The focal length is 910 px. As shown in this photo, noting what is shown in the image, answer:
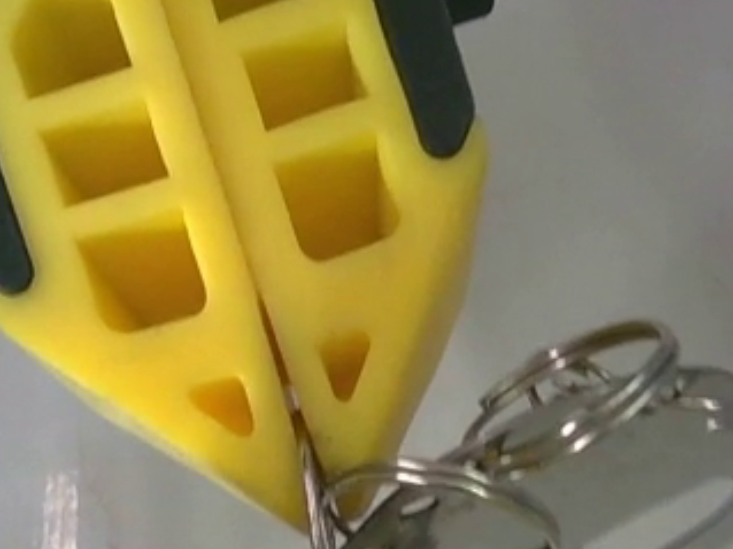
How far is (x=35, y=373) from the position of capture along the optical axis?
0.28 meters

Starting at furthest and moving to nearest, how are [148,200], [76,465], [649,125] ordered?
[649,125], [76,465], [148,200]

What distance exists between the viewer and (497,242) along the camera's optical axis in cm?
29.1

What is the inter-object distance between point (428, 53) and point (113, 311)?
0.129 ft

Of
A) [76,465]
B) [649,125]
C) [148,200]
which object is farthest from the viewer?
[649,125]

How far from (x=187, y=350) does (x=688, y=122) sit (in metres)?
0.27

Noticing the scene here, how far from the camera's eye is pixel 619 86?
32.3 cm

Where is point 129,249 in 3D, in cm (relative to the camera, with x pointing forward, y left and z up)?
(8.6, 2.3, 0.2)

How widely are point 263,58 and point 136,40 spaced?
0.040 ft

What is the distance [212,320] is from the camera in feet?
0.28

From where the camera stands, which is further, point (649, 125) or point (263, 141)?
point (649, 125)

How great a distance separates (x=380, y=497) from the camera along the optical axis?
0.09 meters

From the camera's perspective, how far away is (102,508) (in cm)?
24.9

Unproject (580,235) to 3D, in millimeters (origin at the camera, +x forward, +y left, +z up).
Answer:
(289, -66, 12)

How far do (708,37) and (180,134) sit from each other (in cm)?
29.0

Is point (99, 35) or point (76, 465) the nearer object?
point (99, 35)

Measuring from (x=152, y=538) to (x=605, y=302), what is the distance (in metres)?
0.15

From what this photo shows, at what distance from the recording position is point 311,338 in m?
0.09

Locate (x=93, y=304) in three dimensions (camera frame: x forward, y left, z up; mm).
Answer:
(83, 26, -3)

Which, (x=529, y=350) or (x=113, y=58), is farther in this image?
(x=529, y=350)

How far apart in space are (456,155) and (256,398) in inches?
1.19

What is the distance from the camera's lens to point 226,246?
84 millimetres

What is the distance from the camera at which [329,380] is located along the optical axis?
87 mm
